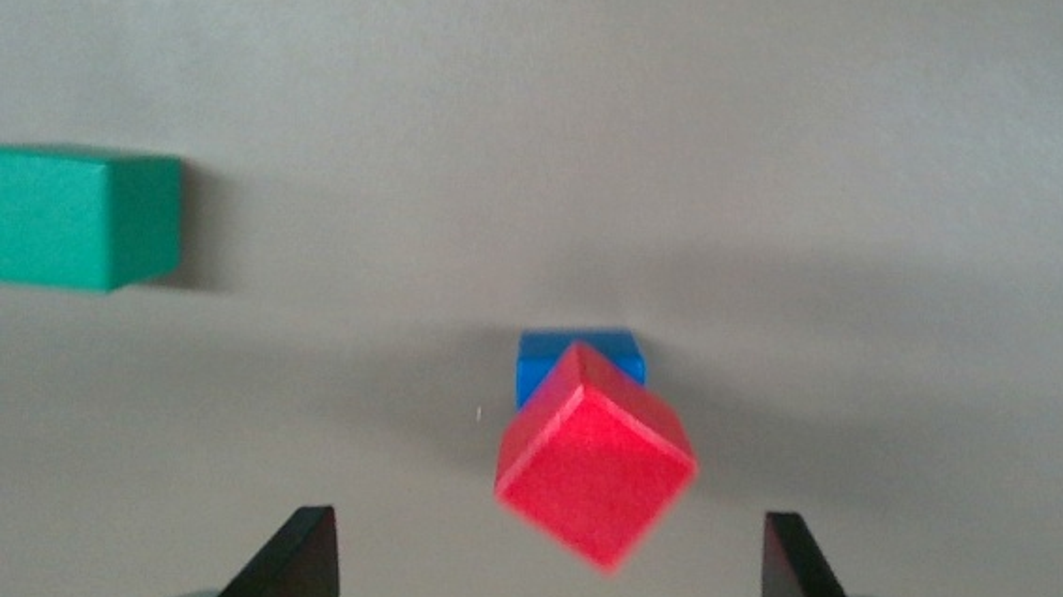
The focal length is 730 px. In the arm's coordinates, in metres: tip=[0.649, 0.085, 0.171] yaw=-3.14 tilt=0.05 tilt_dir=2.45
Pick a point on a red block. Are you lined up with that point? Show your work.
Red block: at (594, 460)
Spot straight below the gripper: (560, 420)
Offset right in the picture ~ 0.010 m
Offset up in the picture ~ -0.014 m
Picture right, in the arm's axes = (cos(yaw), sin(yaw)) = (cos(-3.14), sin(-3.14)) = (-1.000, -0.002)
Picture up, in the arm's axes = (-sin(yaw), cos(yaw)) = (0.002, -1.000)
Move = offset right * picture right + offset up * picture up = 0.010 * (-1.000, -0.002) + (-0.014) * (0.002, -1.000) = (-0.010, 0.014) m
Goal = tip + move = (0.649, 0.085) + (-0.010, 0.014) = (0.639, 0.099) m
Length of the move = sqrt((-0.010)**2 + 0.014**2) = 0.017 m
Lined up (within 0.02 m)? 0.017 < 0.02, so yes
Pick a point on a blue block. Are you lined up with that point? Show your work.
Blue block: at (539, 348)
Spot straight below the gripper: (560, 420)
Offset right in the picture ~ -0.009 m
Offset up in the picture ~ 0.006 m
Picture right, in the arm's axes = (cos(yaw), sin(yaw)) = (cos(-3.14), sin(-3.14)) = (-1.000, -0.002)
Picture up, in the arm's axes = (-sin(yaw), cos(yaw)) = (0.002, -1.000)
Move = offset right * picture right + offset up * picture up = -0.009 * (-1.000, -0.002) + 0.006 * (0.002, -1.000) = (0.009, -0.006) m
Goal = tip + move = (0.649, 0.085) + (0.009, -0.006) = (0.658, 0.079) m
Length of the move = sqrt(0.009**2 + (-0.006)**2) = 0.011 m
Lined up (within 0.02 m)? 0.011 < 0.02, so yes
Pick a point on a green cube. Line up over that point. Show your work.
Green cube: at (89, 216)
Spot straight below the gripper: (560, 420)
Offset right in the picture ~ -0.168 m
Offset up in the picture ~ 0.065 m
Picture right, in the arm's axes = (cos(yaw), sin(yaw)) = (cos(-3.14), sin(-3.14)) = (-1.000, -0.002)
Picture up, in the arm's axes = (-sin(yaw), cos(yaw)) = (0.002, -1.000)
Move = offset right * picture right + offset up * picture up = -0.168 * (-1.000, -0.002) + 0.065 * (0.002, -1.000) = (0.168, -0.065) m
Goal = tip + move = (0.649, 0.085) + (0.168, -0.065) = (0.817, 0.020) m
Length of the move = sqrt(0.168**2 + (-0.065)**2) = 0.180 m
Lined up before the move (within 0.02 m)? 0.180 >= 0.02, so no
